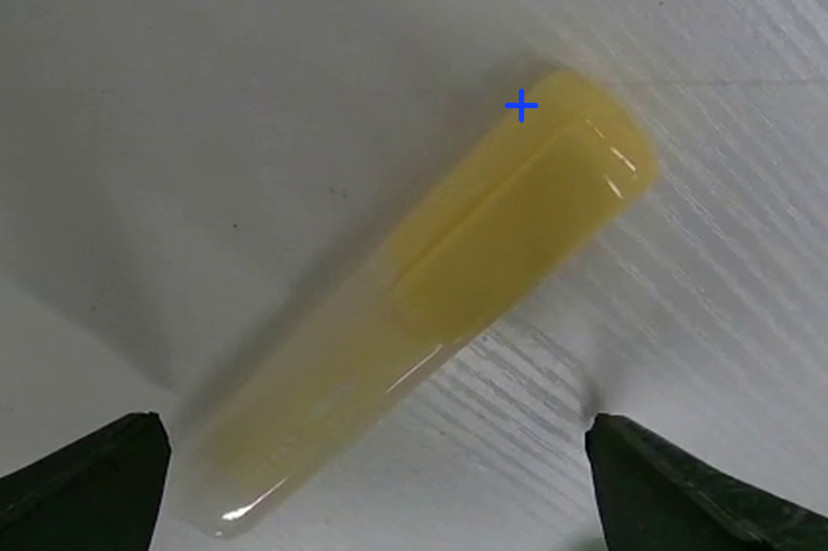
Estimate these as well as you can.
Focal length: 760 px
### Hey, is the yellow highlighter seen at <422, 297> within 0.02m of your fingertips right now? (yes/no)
No.

